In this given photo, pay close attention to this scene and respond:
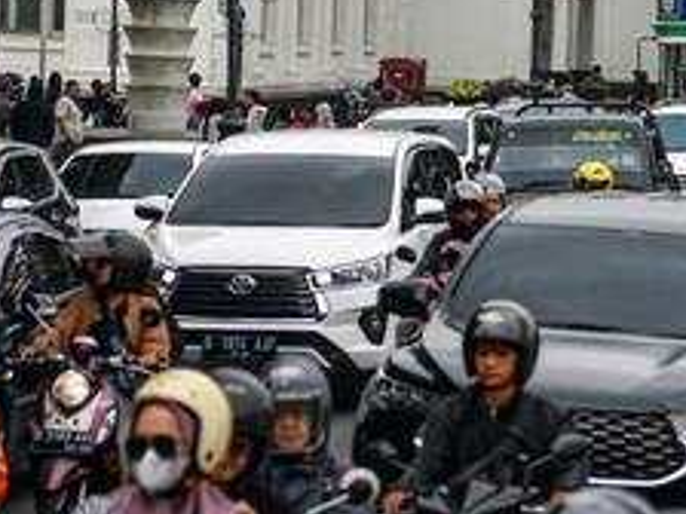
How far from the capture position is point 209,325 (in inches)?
1024

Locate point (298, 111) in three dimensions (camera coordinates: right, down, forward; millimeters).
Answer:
(-806, -2644, 69133)

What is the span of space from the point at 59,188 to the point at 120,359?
38.4ft

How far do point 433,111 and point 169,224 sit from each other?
16.7 metres

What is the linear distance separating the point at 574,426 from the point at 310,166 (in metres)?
11.8

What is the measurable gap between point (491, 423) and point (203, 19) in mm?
61774

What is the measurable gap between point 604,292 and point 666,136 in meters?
26.7

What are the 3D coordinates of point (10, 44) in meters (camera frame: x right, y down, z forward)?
(-6.32, -4.05, 72.48)

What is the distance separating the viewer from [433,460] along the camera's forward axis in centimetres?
1269

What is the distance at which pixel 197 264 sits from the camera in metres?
26.1

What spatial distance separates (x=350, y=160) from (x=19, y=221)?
261 inches

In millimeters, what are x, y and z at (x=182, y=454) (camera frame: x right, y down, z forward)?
(-388, 477, 9182)

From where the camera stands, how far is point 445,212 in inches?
1003

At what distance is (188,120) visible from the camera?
55.3m

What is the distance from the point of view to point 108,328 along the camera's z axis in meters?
16.7

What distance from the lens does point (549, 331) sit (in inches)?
673

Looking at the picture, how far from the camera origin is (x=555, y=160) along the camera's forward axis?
1485 inches

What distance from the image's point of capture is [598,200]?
1882 cm
